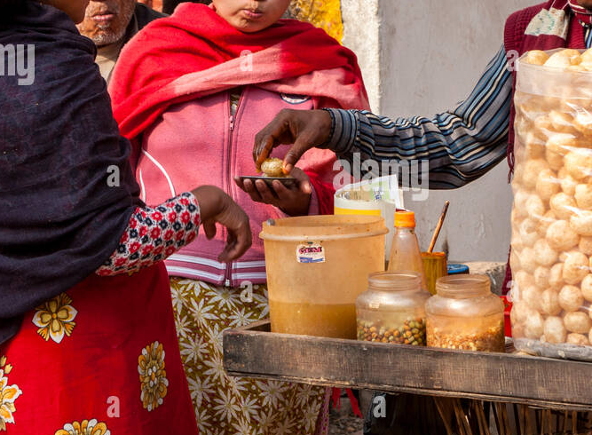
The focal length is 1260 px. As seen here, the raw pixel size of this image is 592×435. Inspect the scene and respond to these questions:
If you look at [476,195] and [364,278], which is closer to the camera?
[364,278]

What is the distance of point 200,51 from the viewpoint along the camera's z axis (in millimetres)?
3186

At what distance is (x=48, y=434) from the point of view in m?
2.63

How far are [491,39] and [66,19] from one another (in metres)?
2.44

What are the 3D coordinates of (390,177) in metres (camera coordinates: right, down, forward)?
(0.22, -0.09, 2.94)

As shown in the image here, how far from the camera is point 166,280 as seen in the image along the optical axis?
2.89m

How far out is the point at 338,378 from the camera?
225 centimetres

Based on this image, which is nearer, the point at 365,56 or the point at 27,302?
the point at 27,302

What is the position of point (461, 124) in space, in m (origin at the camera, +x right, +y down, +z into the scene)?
(0.38, -0.21, 2.85)

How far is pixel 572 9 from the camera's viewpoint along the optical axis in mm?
2735

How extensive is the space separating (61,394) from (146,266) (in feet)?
1.04

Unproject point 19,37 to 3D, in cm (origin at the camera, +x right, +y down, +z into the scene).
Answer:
(-55, -36, 257)

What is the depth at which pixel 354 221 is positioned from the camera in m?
2.44

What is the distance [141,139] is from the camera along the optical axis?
3.22m

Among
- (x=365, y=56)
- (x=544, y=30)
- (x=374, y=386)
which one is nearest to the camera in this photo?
(x=374, y=386)

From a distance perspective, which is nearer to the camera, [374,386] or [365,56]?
[374,386]

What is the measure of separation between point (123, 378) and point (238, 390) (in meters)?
0.47

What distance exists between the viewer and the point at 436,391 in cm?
215

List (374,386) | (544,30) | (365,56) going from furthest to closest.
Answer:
1. (365,56)
2. (544,30)
3. (374,386)

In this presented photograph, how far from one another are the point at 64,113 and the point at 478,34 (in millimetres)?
2437

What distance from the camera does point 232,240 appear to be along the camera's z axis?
2.80m

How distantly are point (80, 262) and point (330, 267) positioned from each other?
0.54 metres

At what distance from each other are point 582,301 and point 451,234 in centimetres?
247
